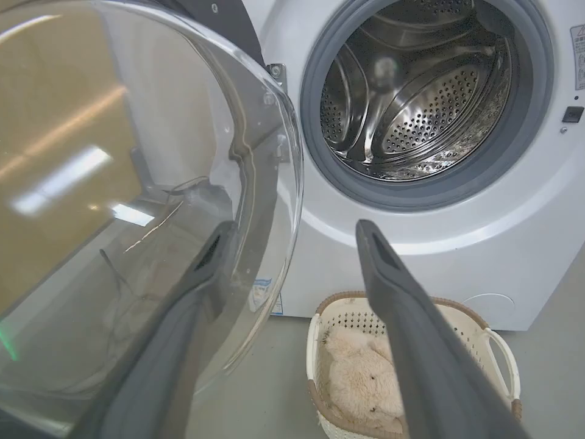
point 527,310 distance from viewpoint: 573 mm
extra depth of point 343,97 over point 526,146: 357 mm
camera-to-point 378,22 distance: 633 mm
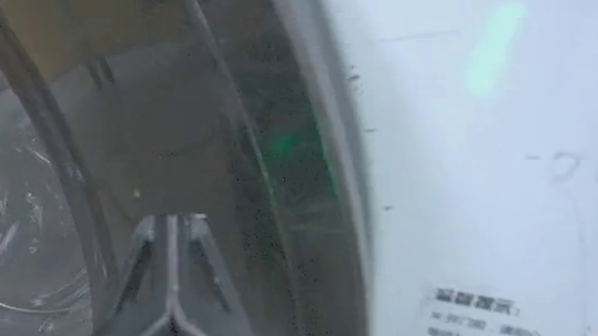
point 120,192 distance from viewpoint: 147 mm
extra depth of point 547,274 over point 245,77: 35 mm
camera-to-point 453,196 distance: 156 mm
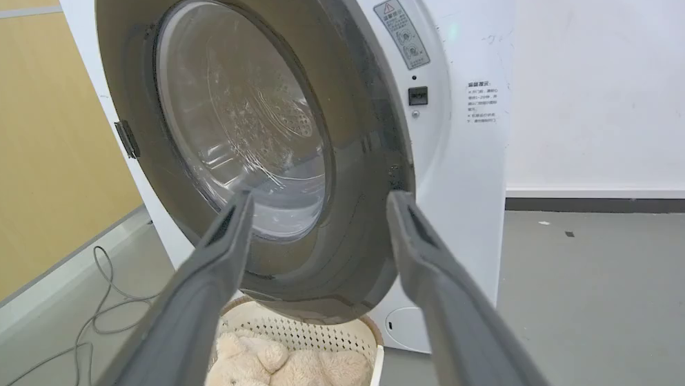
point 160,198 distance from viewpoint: 550 mm
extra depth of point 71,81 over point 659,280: 248 mm
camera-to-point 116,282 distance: 963 mm
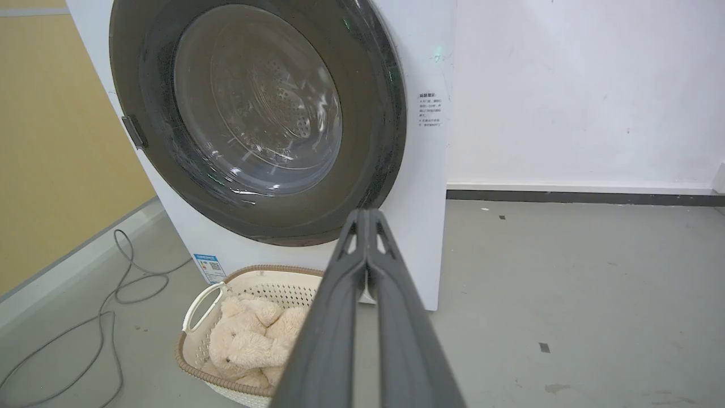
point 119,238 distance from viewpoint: 1022 mm
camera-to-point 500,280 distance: 717 mm
